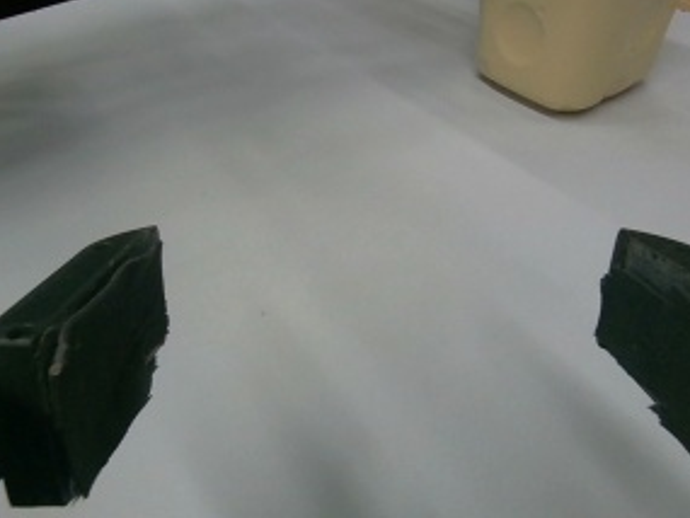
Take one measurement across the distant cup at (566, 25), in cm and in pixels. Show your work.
Real size: about 9.5 cm
Opposite edges: (480, 25), (667, 25)
Size in pixels = 667 - 480 = 187 px
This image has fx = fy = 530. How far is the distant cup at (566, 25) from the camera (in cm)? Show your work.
Depth = focal length * real size / size in pixels = 530 * 9.5 / 187 = 26.9 cm
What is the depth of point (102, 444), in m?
0.075
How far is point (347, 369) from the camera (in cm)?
19.2
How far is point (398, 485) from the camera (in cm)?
16.2
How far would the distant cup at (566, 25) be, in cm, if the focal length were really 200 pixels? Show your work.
Depth = focal length * real size / size in pixels = 200 * 9.5 / 187 = 10.2 cm
